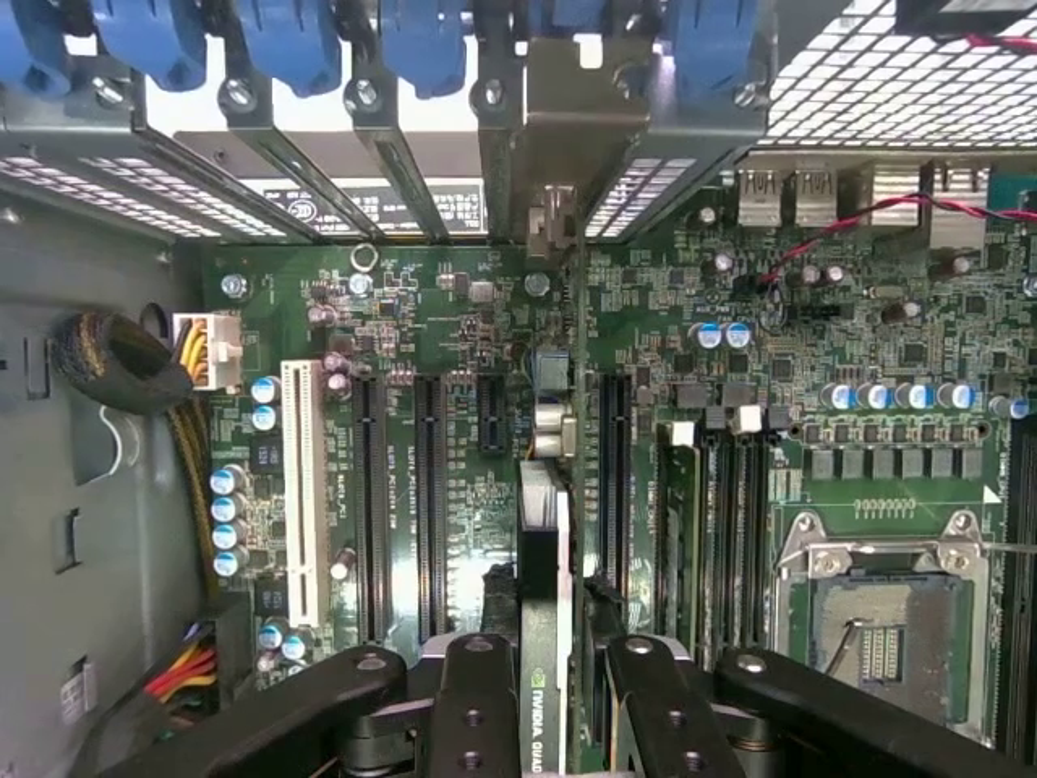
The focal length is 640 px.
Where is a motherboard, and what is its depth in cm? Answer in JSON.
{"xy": [780, 454], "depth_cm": 21.6}
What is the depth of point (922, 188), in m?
0.18
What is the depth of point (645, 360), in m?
0.21
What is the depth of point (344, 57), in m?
0.10
